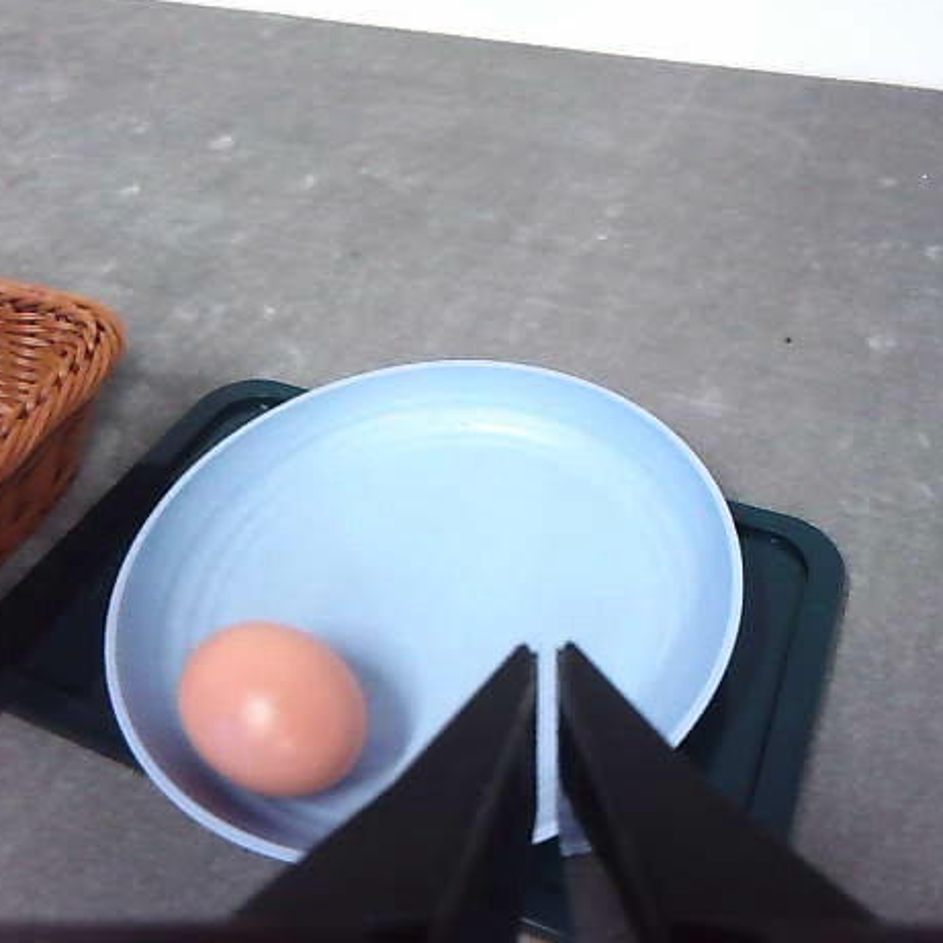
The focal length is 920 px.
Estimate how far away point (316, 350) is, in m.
0.434
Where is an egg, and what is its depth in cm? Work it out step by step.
Location: (271, 706)
Endpoints: (205, 642), (341, 778)
Apparent size = sqrt((341 - 205)**2 + (778 - 642)**2) = 192 px
Actual size ~ 5.4 cm
Distance = focal length * actual size / apparent size = 920 * 5.4 / 192 = 25.9 cm
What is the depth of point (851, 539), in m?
0.342
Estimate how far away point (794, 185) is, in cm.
52.5
